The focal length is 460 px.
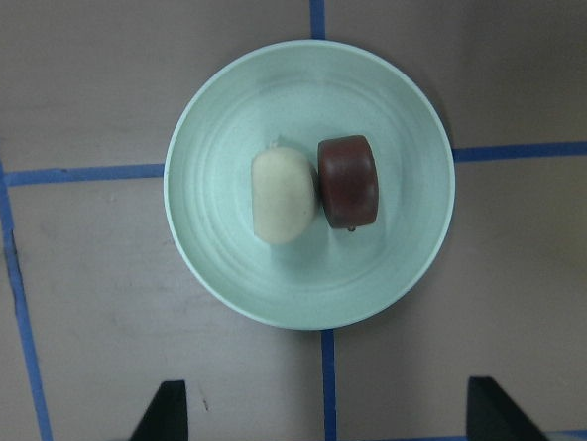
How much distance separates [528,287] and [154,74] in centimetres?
32.1

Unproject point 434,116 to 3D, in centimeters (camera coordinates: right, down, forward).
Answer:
(9.3, -6.8, 30.3)

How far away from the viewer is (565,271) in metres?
0.353

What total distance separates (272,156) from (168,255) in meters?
0.119

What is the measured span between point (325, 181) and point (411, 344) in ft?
0.522

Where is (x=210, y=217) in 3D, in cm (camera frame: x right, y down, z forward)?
(-6.1, -0.3, 33.9)

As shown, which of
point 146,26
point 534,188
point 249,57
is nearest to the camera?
point 249,57

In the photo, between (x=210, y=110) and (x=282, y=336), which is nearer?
(x=210, y=110)

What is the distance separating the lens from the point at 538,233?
0.347 meters

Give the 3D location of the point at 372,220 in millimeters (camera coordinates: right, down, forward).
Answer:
(53, 0, 312)

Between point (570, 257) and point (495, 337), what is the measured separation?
3.28 inches

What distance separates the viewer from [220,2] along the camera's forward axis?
0.312 metres

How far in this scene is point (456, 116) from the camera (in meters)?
0.329

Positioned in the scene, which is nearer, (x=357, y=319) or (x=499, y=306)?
(x=357, y=319)

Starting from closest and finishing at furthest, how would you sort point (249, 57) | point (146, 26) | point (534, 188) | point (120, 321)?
1. point (249, 57)
2. point (146, 26)
3. point (534, 188)
4. point (120, 321)

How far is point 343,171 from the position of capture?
0.296m

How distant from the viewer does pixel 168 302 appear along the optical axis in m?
0.360

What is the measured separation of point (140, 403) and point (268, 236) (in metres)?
0.193

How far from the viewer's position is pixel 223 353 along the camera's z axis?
0.369 metres

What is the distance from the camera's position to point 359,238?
1.134 feet

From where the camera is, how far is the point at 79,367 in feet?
1.221

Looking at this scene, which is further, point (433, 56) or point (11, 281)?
point (11, 281)

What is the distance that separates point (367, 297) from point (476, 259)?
9.0 cm
